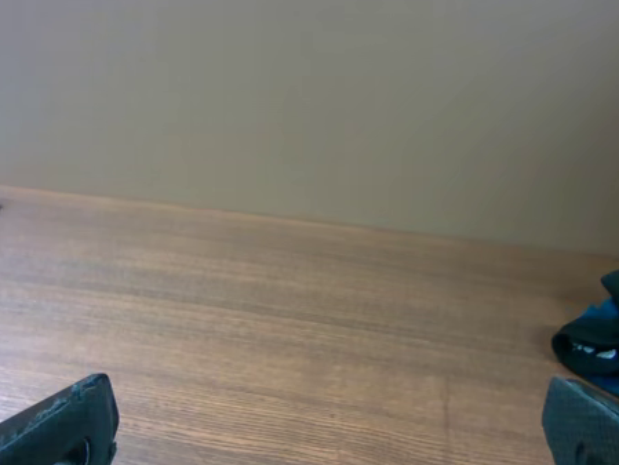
### What's the extra depth of the surface at column 310, row 175 beyond the surface at column 149, row 283?
Depth difference is 0.123 m.

